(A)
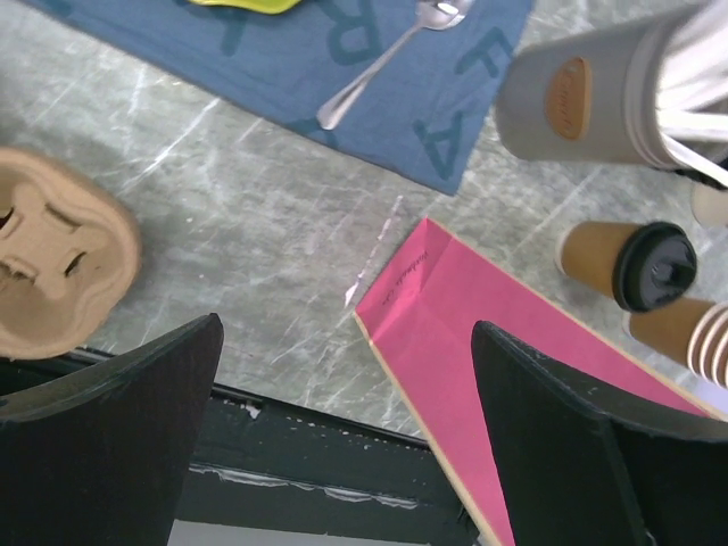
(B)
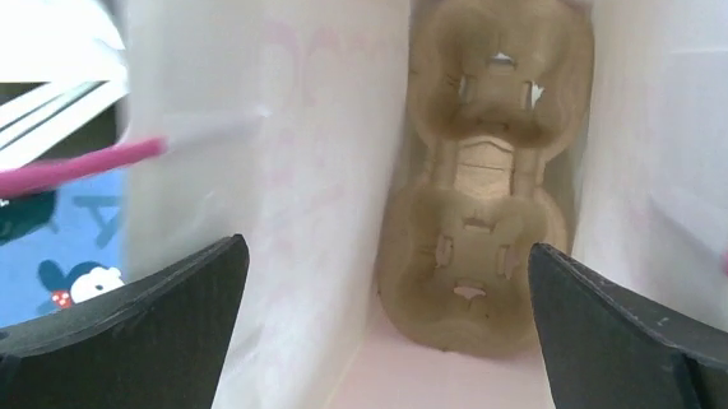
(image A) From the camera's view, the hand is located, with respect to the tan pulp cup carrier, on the right.
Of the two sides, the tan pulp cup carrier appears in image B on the right.
